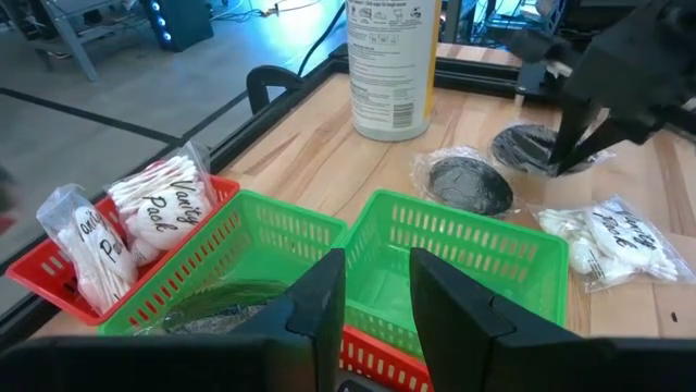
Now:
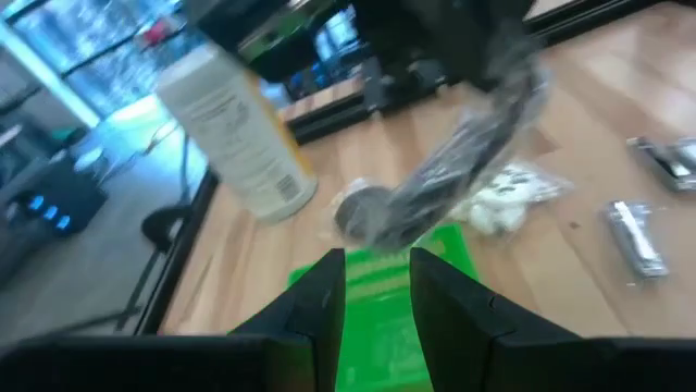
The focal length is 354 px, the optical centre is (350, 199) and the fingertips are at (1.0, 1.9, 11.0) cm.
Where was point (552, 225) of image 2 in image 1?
[650, 303]
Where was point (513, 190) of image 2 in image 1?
[634, 247]
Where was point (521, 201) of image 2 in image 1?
[634, 263]
